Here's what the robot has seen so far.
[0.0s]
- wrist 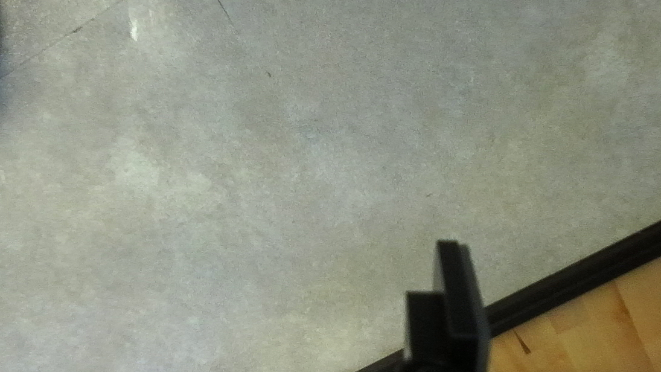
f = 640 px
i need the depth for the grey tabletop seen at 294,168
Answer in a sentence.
From where the picture was taken, the grey tabletop seen at 294,168 is about 42.5 cm away.
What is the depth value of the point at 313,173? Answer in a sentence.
From the lens, the point at 313,173 is about 42.6 cm away.
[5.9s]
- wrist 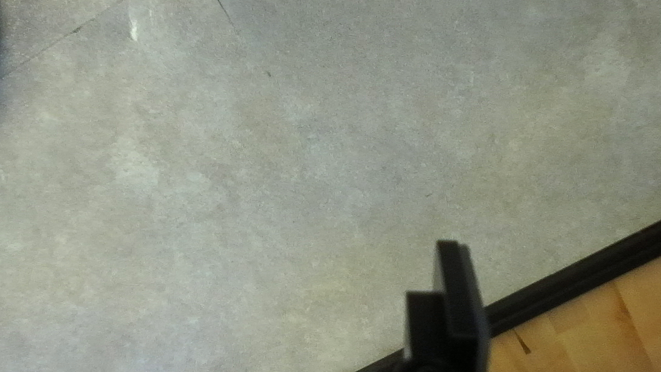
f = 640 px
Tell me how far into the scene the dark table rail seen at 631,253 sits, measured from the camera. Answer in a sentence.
The photo places the dark table rail seen at 631,253 at a depth of 43.7 cm.
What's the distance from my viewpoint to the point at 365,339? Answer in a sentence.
The point at 365,339 has a depth from the camera of 46.8 cm.
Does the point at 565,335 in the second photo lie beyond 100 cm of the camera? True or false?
False.
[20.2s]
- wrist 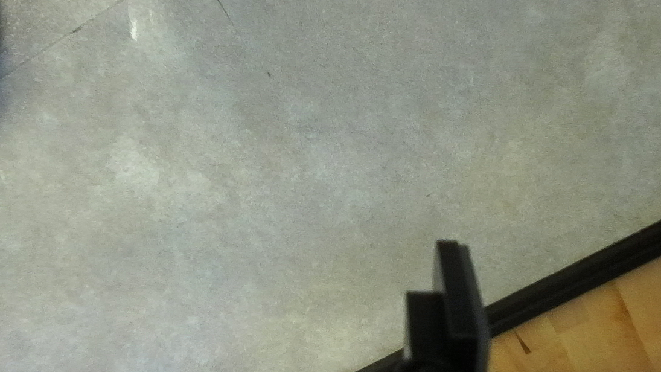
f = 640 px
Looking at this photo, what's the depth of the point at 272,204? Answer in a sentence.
The z-distance from the camera to the point at 272,204 is 43.3 cm.
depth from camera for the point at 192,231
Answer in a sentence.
The photo places the point at 192,231 at a depth of 44.0 cm.
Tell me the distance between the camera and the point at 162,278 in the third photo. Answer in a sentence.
Measured from the camera, the point at 162,278 in the third photo is 45.2 cm away.
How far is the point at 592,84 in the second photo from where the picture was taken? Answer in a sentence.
The point at 592,84 in the second photo has a depth from the camera of 40.6 cm.
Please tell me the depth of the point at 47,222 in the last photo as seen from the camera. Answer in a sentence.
The depth at the point at 47,222 in the last photo is 43.8 cm.
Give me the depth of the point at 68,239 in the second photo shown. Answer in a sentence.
From where the picture was taken, the point at 68,239 in the second photo shown is about 44.2 cm away.
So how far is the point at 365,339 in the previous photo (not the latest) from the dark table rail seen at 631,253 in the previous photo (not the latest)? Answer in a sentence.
distance from the point at 365,339 in the previous photo (not the latest) to the dark table rail seen at 631,253 in the previous photo (not the latest) is roughly 19.9 cm
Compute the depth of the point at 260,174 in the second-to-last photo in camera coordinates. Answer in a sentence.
Measured from the camera, the point at 260,174 in the second-to-last photo is 42.6 cm away.
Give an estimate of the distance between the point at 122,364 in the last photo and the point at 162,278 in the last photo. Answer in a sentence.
The point at 122,364 in the last photo and the point at 162,278 in the last photo are 8.0 cm apart.
